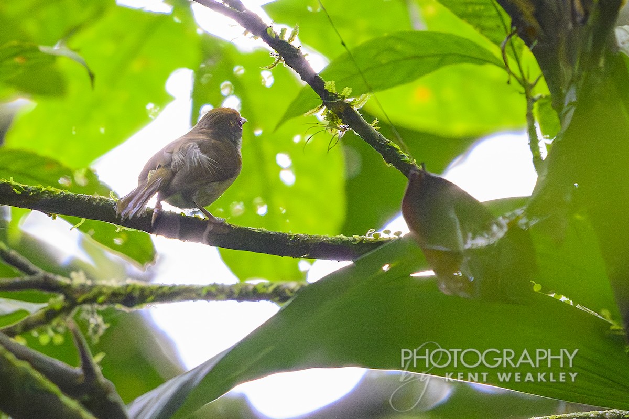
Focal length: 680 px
Operator: What depth would a depth sensor at the camera report for the small brown bird?
A: 5.4 inches
B: 11.7 inches
C: 7.9 inches
D: 17.2 inches
Robot: D: 17.2 inches
Operator: Say the depth of point (318, 295).
A: 21.4 inches
B: 10.3 inches
Robot: B: 10.3 inches
Operator: What's the distance from my viewpoint to point (416, 200)?
A: 21.4 inches
B: 46.4 inches
C: 9.9 inches
D: 4.6 inches
Robot: C: 9.9 inches
Operator: Relative to point (415, 216), how far back does point (268, 291) sit?
A: 5.4 inches
B: 7.6 inches
Robot: A: 5.4 inches
